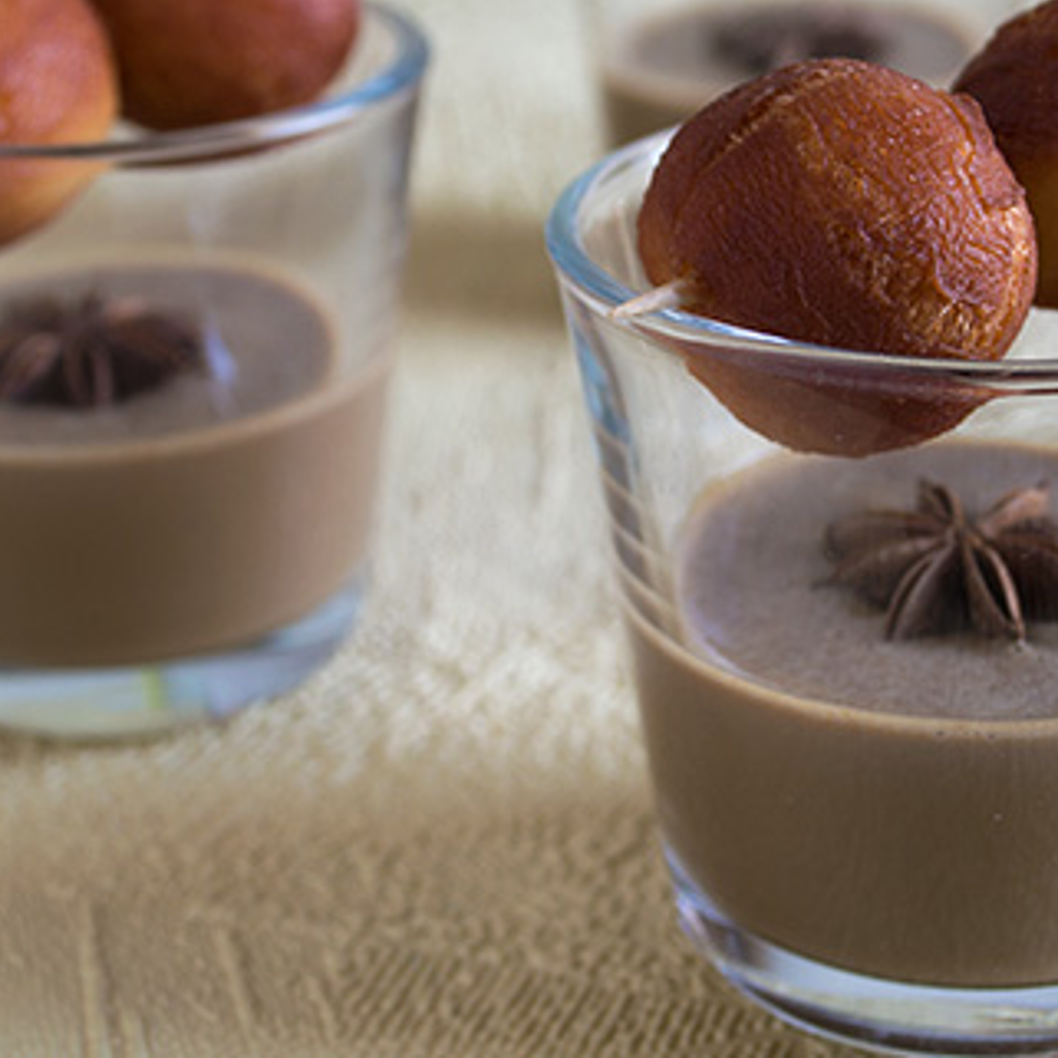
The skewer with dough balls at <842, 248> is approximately 1.4 in in width.
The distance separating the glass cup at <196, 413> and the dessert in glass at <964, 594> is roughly 4.1 in.
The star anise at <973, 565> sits 13.2 in from the camera.
